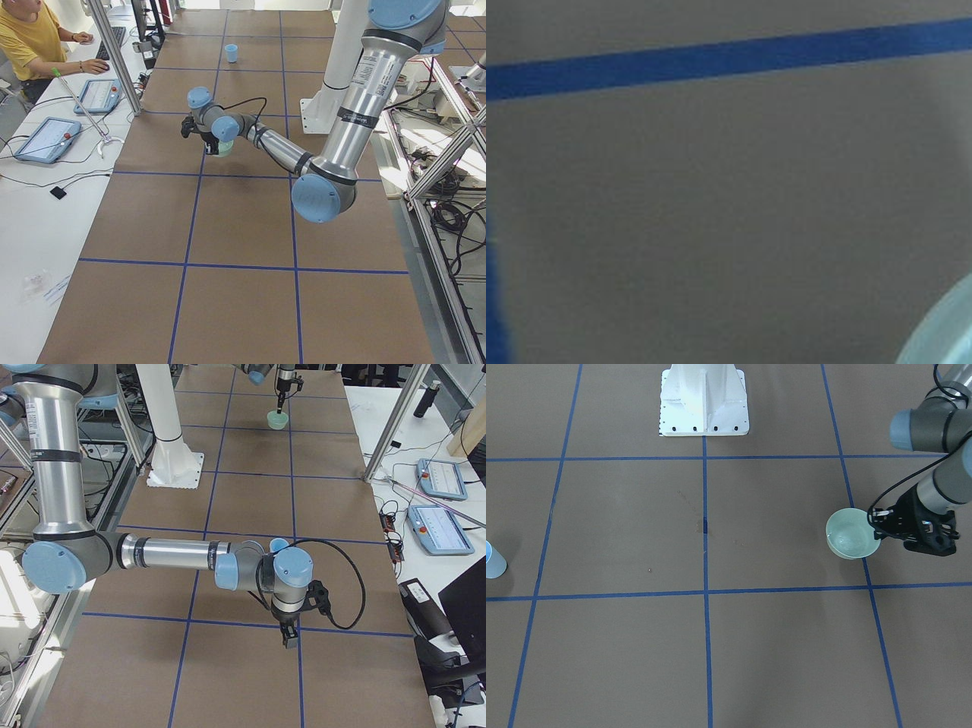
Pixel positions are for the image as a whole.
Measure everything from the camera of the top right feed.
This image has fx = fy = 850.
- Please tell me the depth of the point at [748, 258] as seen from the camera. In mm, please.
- about 268 mm
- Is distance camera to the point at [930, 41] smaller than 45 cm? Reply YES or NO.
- YES
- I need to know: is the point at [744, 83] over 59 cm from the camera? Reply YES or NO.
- NO
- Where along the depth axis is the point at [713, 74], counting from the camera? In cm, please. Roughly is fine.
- about 26 cm
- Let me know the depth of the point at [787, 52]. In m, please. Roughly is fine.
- about 0.26 m
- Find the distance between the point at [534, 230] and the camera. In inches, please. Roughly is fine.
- about 10 in
